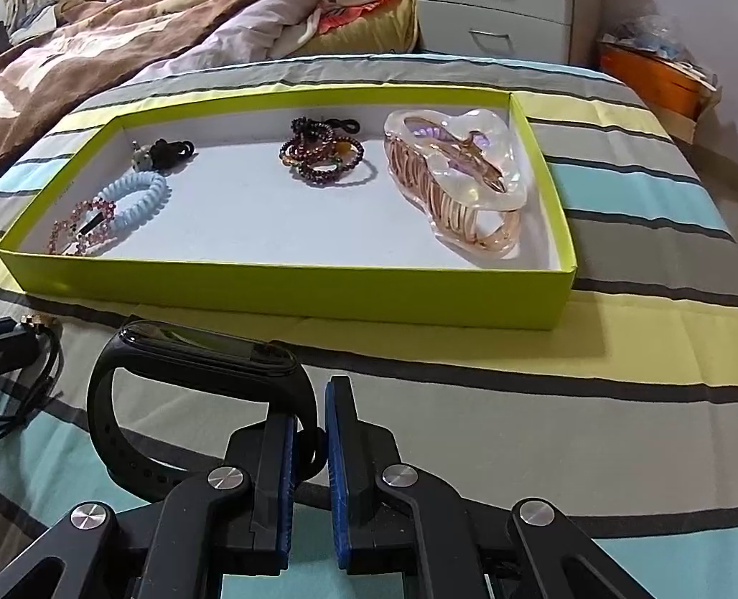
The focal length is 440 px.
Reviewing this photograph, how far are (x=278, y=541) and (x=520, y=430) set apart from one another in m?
0.101

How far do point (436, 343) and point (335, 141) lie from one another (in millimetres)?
141

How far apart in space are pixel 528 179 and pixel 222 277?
153mm

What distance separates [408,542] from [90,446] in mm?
136

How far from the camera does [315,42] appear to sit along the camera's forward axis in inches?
31.25

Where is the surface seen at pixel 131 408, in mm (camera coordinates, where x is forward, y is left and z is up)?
(153, 92, -44)

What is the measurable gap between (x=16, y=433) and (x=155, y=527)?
139mm

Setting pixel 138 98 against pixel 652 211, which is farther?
pixel 138 98

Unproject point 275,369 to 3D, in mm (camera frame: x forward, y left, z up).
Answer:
(98, 21, -16)

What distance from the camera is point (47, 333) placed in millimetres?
175

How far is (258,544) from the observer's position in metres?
0.065

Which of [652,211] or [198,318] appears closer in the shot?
[198,318]

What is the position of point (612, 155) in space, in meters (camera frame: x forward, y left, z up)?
(0.245, -0.161, 0.089)

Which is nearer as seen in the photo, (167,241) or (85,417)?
(85,417)

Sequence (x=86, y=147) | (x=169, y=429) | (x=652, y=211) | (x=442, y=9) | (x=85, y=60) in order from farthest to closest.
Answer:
(x=442, y=9), (x=85, y=60), (x=86, y=147), (x=652, y=211), (x=169, y=429)

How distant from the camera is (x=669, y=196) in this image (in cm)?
21.6

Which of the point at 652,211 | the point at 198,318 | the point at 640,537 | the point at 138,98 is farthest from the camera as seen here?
the point at 138,98

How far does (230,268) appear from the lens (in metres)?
0.154

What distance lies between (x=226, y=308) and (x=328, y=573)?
0.112 m

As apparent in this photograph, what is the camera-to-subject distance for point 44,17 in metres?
1.557

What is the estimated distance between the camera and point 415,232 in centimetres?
20.4

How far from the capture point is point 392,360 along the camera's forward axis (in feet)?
0.535

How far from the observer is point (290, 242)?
0.205 m
